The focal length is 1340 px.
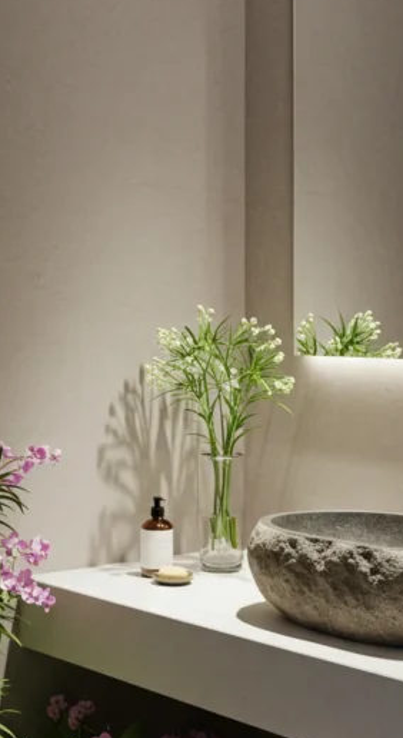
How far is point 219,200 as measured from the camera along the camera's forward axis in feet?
10.6

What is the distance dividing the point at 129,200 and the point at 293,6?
1.95 feet

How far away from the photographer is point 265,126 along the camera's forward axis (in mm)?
3224

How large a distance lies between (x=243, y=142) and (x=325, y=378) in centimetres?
64

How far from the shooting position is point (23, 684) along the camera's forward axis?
9.66 ft

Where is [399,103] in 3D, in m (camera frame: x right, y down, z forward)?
(0.41, -0.56, 2.82)

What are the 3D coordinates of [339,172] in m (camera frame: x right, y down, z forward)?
(0.31, -0.44, 2.98)

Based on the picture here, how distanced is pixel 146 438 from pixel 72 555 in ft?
1.08

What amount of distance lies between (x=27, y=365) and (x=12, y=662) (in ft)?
2.13

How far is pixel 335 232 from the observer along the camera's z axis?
9.79 ft

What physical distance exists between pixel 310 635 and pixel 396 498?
23.7 inches

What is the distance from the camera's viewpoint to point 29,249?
114 inches

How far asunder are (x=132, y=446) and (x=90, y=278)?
0.41 metres

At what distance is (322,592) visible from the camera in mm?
2291

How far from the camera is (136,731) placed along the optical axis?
9.73 ft

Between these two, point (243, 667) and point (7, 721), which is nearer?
point (243, 667)

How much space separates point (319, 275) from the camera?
302cm

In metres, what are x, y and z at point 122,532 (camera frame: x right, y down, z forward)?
(-0.18, 0.38, 3.10)

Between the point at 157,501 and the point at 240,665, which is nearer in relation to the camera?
the point at 240,665

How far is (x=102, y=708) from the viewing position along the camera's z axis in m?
3.09
